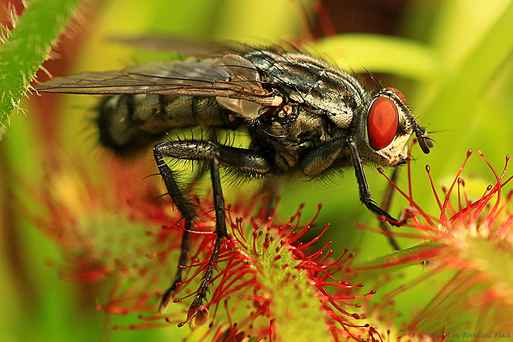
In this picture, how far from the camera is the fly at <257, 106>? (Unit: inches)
approx. 1.0 inches
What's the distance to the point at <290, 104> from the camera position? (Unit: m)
approx. 0.025 meters
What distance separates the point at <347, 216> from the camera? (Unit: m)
approx. 0.030 meters
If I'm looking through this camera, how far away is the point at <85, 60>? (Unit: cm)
approx. 3.5 centimeters
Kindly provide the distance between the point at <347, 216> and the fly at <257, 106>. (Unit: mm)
approx. 7 millimeters
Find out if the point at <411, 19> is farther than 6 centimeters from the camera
no
